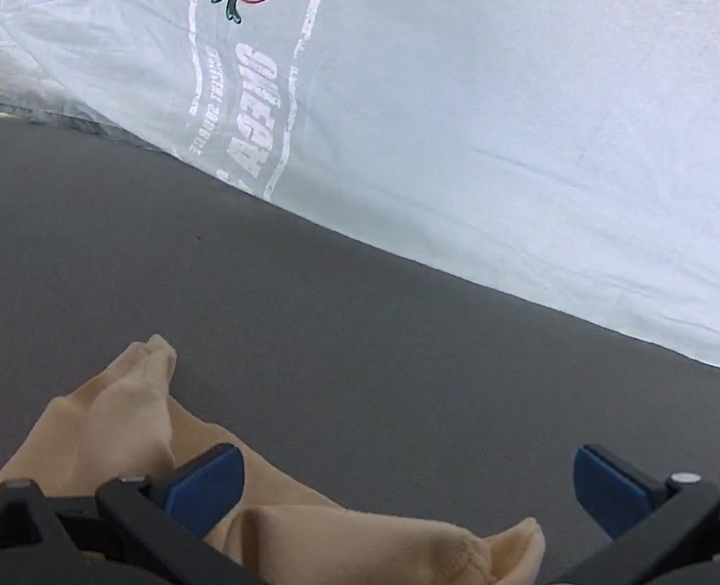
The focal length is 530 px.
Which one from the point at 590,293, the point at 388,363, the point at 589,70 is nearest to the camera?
the point at 589,70

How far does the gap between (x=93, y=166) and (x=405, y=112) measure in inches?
9.93

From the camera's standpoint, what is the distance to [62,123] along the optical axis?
41.3 centimetres

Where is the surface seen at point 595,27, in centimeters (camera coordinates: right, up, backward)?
(9.4, 11.1, -18.2)

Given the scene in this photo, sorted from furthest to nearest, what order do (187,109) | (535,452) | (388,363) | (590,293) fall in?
(187,109), (590,293), (388,363), (535,452)

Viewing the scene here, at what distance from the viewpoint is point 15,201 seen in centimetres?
31.7

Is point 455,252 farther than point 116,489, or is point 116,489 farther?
point 455,252

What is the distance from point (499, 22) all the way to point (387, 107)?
76 mm

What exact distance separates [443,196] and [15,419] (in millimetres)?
245

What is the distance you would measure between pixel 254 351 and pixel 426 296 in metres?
0.106

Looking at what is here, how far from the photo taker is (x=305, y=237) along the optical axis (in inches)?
12.92

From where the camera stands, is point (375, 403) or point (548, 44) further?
point (375, 403)

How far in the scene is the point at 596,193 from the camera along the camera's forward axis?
0.782 ft

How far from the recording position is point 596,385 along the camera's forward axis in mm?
266

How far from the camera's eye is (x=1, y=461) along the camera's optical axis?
0.581ft

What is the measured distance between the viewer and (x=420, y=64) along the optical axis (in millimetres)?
233

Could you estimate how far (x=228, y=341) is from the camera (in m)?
0.253

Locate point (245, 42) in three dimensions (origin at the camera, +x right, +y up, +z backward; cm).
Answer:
(-6.6, 14.0, -26.9)

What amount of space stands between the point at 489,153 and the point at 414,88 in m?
0.049

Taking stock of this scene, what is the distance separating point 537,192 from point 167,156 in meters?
0.278

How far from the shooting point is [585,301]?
295 mm

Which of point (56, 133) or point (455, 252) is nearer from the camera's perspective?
point (455, 252)

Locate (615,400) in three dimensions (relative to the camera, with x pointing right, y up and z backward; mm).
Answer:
(138, -58, -258)
